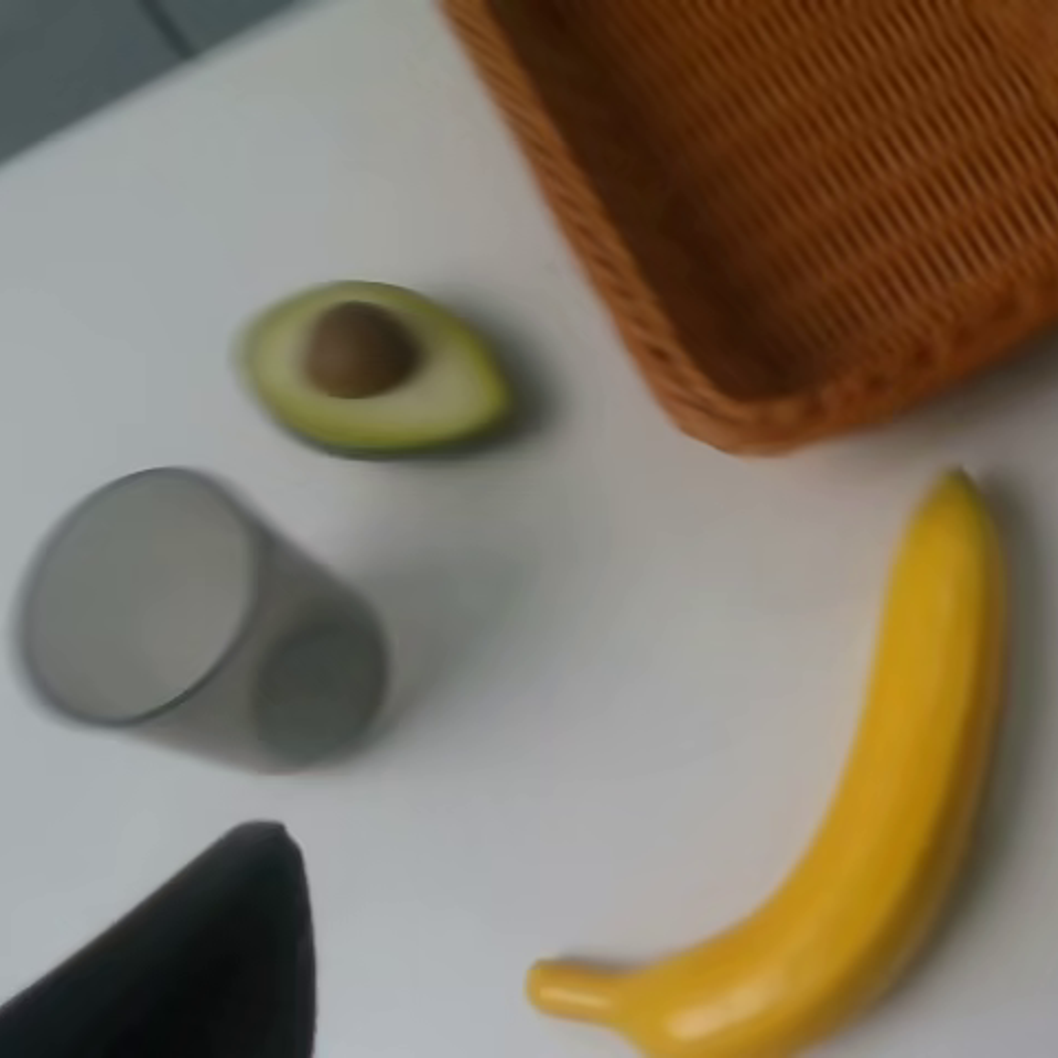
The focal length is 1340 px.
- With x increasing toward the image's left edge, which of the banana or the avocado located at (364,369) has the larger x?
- the avocado
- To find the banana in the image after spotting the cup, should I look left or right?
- right
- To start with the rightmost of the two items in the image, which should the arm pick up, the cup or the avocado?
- the avocado
